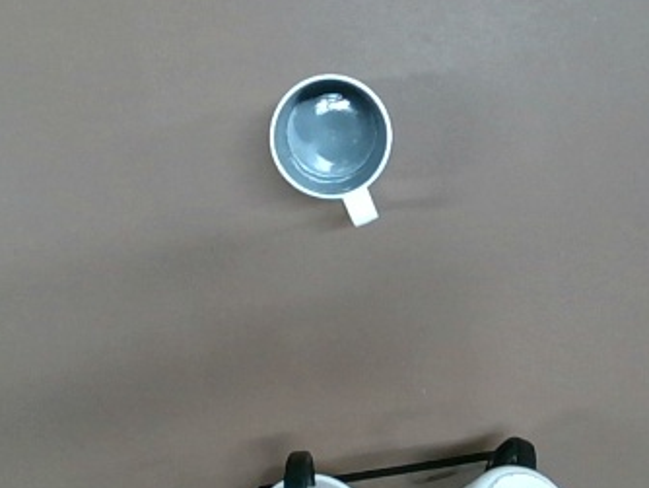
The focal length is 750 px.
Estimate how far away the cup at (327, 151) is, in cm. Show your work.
True size ≈ 8.7 cm
Edge pixels: (318, 197), (342, 77)
Apparent size = √((342 - 318)² + (197 - 77)²) = 122 px
Distance from the camera = focal length · true size / apparent size = 750 · 8.7 / 122 = 53.5 cm
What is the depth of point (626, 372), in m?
0.639
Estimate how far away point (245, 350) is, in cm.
63.9
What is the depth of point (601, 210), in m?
0.611
